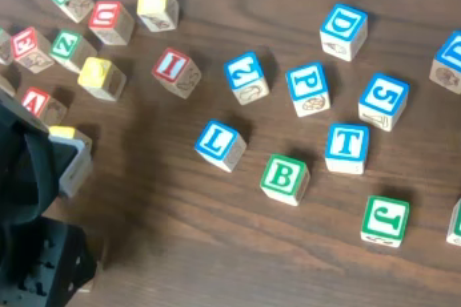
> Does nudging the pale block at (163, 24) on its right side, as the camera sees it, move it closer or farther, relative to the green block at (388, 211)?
farther
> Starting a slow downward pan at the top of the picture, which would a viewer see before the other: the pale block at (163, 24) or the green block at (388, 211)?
the pale block
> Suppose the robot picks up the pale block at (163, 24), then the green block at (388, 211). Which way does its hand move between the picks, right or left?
right
